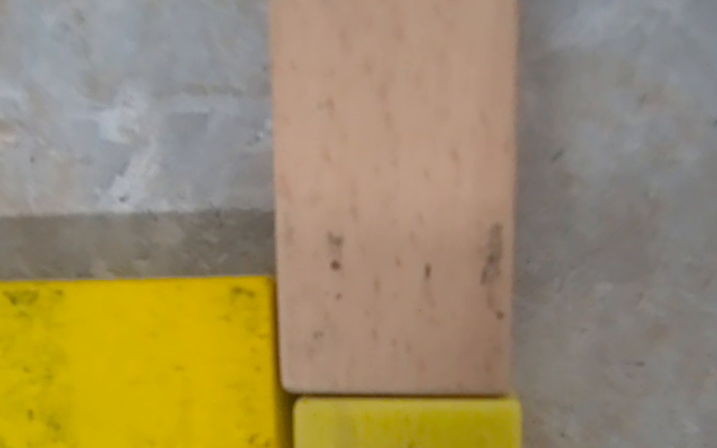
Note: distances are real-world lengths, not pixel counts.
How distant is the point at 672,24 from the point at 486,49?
33 mm

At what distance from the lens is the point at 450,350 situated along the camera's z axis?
74mm

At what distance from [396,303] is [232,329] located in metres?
0.022

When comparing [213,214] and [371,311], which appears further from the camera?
[213,214]

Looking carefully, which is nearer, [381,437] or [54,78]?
[381,437]

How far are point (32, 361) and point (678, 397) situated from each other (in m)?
0.093

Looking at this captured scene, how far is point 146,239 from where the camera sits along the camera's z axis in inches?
3.86

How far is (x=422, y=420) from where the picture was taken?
0.239 feet

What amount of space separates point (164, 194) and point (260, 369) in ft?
0.110

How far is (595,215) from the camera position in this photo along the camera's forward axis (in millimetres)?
88

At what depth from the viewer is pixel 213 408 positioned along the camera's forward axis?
80 millimetres

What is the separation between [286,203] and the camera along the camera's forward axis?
0.255ft

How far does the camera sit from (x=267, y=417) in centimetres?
7.8

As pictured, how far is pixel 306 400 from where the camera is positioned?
0.075 m

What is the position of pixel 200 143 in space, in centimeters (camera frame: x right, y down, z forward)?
(-2.4, -1.0, 9.7)

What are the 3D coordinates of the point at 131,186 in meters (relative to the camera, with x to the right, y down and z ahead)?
(-0.035, -0.004, 0.099)

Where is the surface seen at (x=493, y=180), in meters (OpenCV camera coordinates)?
(0.016, -0.004, 0.074)

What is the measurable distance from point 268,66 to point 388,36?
25 millimetres

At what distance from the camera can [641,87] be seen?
8.8 centimetres

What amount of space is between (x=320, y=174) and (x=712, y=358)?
0.062 m
